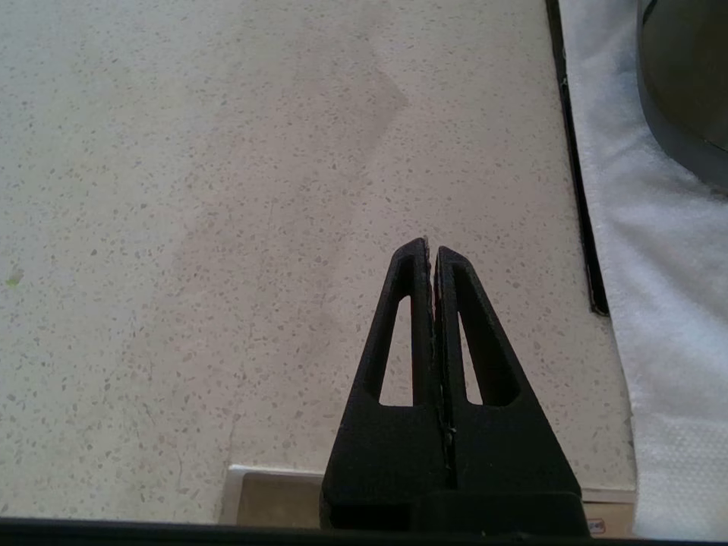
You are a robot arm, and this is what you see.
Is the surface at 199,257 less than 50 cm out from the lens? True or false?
true
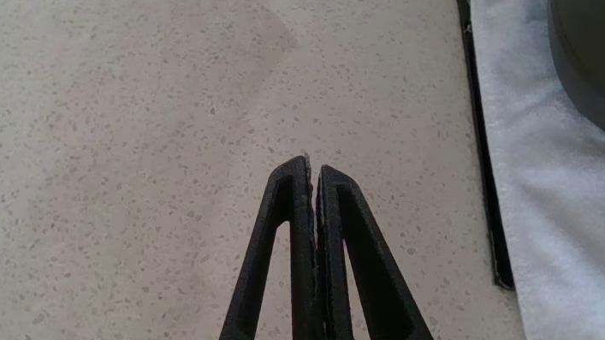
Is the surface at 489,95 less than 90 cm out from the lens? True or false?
true
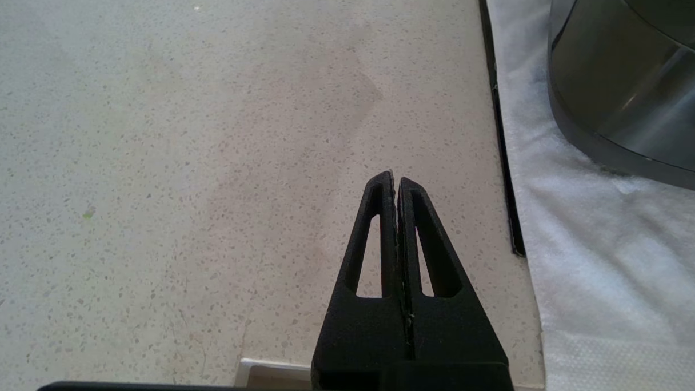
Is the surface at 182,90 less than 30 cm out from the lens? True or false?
false
